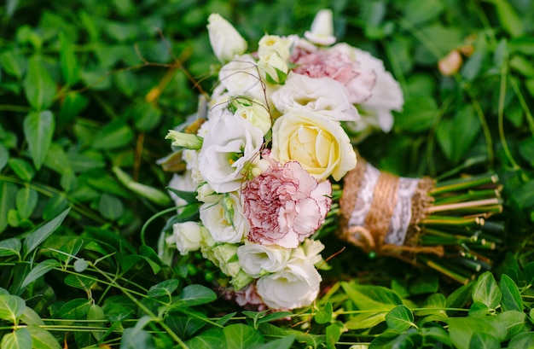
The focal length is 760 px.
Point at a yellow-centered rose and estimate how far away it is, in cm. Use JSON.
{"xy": [313, 144], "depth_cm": 54.6}
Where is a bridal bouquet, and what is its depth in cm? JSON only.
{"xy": [272, 156], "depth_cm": 54.1}
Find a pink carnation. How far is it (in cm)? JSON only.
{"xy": [285, 205], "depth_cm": 51.8}
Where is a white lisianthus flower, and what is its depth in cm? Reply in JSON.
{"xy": [380, 94], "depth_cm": 65.2}
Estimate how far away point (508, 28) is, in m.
0.742
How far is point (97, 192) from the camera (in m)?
0.657
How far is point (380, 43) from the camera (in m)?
0.774
